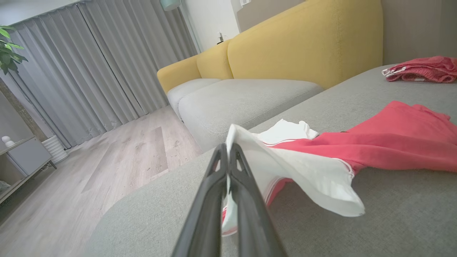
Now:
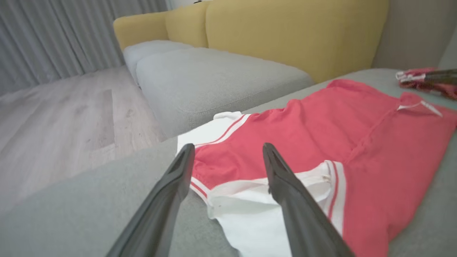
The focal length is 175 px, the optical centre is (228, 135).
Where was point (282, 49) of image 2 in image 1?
[293, 67]
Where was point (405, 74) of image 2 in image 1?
[389, 70]
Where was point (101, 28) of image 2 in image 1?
[148, 79]
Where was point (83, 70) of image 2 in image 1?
[138, 115]
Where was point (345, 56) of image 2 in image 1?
[348, 62]
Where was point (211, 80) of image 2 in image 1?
[233, 105]
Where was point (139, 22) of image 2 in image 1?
[176, 69]
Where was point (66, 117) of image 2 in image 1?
[130, 154]
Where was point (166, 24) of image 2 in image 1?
[197, 65]
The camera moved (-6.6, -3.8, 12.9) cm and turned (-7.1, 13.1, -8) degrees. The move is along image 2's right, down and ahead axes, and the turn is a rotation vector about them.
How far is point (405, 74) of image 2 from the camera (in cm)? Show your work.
Match in image 1: (389, 70)
Lens distortion: too large to triangulate
Estimated depth ~ 38.2 cm
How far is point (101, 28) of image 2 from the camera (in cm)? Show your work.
Match in image 1: (148, 79)
Lens distortion: too large to triangulate
Estimated depth ~ 260.4 cm
